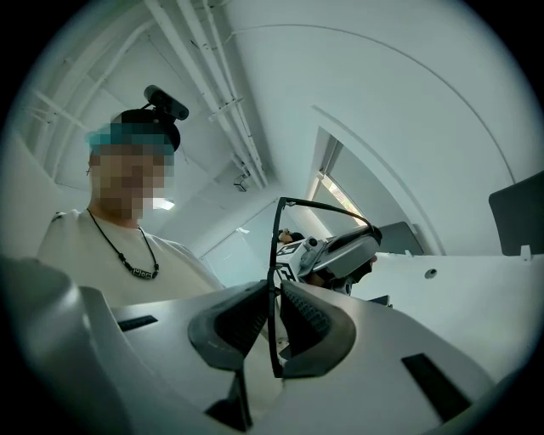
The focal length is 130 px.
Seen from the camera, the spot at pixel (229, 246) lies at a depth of 277.0 cm.
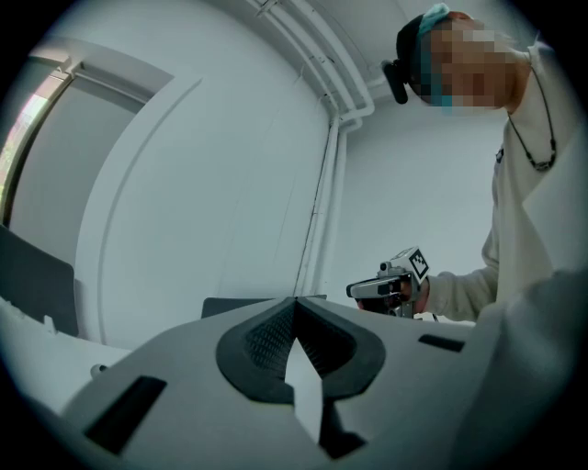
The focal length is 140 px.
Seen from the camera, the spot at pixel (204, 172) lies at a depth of 48.5 cm.
